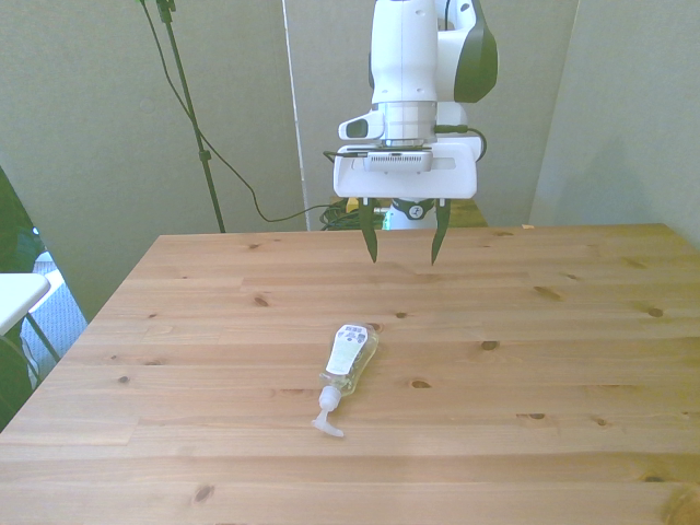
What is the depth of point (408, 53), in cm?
52.0
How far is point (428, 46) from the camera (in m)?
0.525
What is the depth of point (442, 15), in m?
0.719
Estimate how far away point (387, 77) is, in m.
0.539
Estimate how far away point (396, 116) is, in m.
0.545
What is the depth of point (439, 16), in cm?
72.8
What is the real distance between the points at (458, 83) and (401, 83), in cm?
11.2
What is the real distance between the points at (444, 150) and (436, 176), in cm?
3.5
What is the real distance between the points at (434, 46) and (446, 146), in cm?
12.1
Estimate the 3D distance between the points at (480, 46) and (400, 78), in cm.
13.5
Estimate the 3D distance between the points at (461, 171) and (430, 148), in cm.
5.1
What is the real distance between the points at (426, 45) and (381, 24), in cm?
6.1
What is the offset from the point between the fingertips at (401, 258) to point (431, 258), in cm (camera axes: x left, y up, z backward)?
-4.0, 0.0, 2.4
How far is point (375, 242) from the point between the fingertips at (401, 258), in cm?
4.7
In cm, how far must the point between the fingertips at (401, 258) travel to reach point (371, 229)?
6.5
